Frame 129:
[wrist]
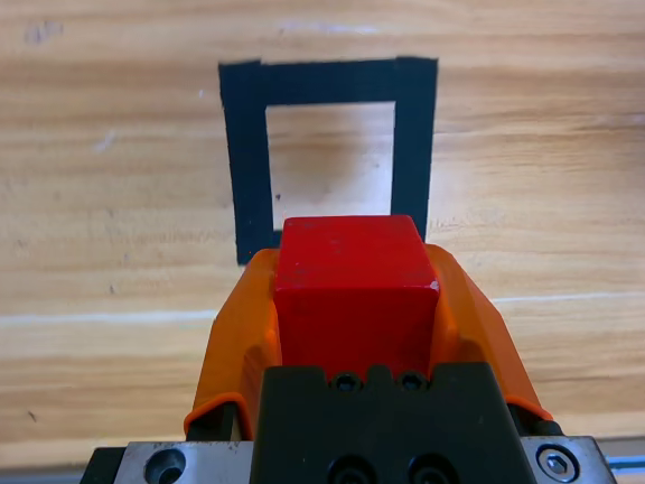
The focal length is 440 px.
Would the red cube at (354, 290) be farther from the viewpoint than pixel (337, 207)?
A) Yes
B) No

B

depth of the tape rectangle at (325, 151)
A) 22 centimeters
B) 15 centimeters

A

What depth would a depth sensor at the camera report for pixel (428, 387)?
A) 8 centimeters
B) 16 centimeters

A

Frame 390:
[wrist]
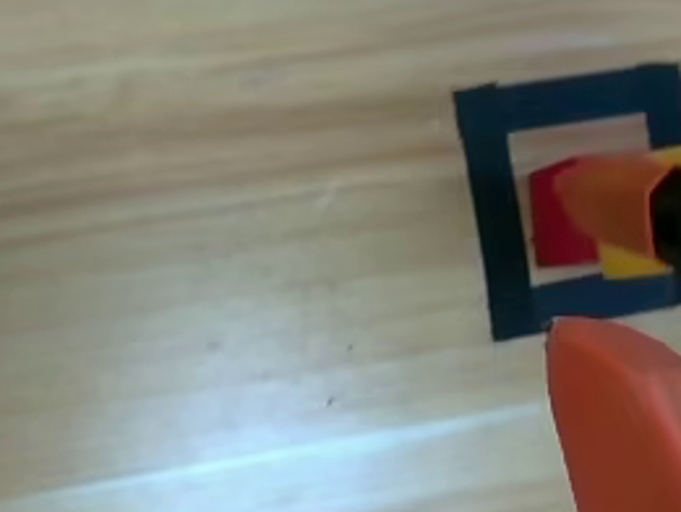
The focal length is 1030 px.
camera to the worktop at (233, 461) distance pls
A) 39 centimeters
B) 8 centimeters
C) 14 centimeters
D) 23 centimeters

A

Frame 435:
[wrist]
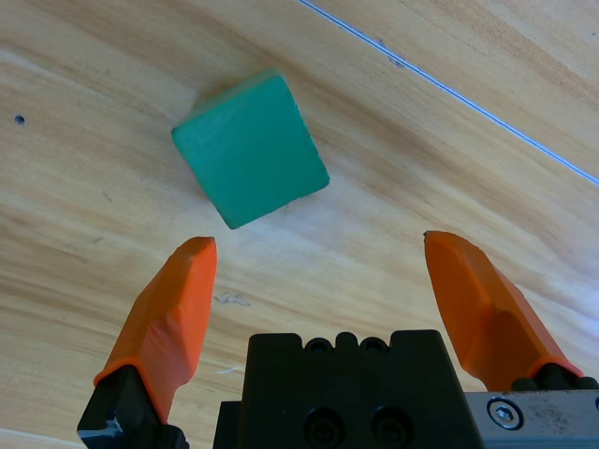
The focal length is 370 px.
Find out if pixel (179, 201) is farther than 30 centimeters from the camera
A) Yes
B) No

B

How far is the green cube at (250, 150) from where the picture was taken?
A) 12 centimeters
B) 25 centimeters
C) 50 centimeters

A

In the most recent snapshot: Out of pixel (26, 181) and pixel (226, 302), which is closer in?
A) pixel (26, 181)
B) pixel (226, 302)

A

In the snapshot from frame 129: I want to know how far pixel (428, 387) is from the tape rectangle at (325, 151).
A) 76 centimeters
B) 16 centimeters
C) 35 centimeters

B

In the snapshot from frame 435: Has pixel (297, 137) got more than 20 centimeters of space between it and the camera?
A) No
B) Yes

A

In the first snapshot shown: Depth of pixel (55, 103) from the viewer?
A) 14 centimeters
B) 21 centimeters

B

